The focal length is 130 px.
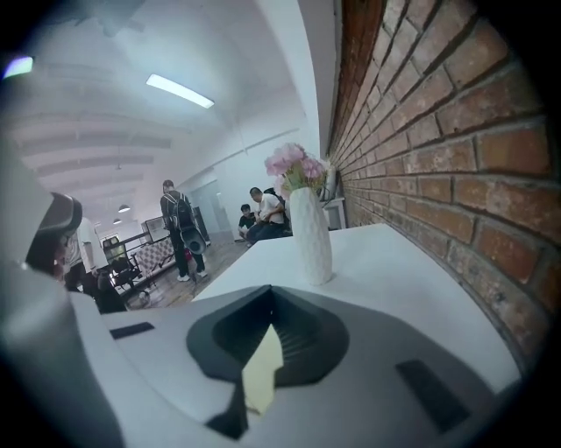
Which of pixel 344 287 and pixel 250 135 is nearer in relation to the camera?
pixel 344 287

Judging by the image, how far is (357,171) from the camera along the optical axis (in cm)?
75.4

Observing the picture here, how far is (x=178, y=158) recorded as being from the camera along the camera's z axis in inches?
123.88

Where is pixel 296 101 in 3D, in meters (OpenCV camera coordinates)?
(0.401, -2.492, 2.127)

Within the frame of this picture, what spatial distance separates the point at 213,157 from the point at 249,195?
1.379 metres

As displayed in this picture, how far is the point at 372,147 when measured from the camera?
44.3 centimetres

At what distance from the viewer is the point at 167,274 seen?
232.8 centimetres

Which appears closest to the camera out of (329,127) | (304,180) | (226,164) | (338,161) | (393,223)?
(304,180)

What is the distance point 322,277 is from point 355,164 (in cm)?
81.3

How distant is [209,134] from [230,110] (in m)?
0.800

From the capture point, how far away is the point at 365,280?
0.231 m

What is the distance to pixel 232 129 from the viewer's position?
2.595 m

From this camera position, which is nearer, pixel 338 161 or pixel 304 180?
pixel 304 180

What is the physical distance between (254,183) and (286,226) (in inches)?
51.39

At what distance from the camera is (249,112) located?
239.9cm

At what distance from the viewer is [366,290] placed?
20.4 centimetres

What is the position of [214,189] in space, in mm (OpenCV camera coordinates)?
(-1633, -867, 3208)

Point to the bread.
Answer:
[260,371]
